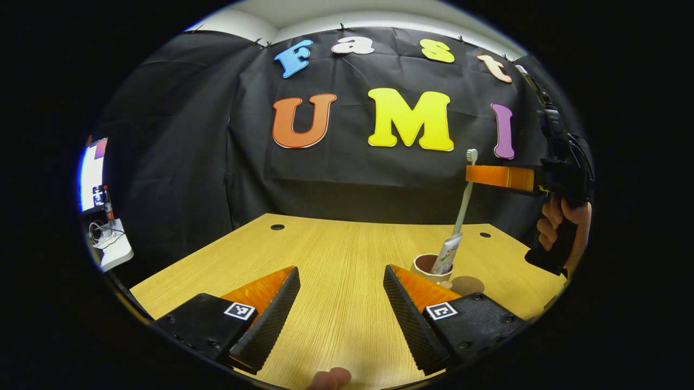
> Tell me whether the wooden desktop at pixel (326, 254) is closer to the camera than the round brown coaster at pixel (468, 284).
No
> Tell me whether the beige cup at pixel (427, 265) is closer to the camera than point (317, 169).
Yes
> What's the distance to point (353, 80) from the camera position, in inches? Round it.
22 in
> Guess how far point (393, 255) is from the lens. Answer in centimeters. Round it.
42 cm
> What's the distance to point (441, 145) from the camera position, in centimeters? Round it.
56 cm
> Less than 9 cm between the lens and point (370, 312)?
No
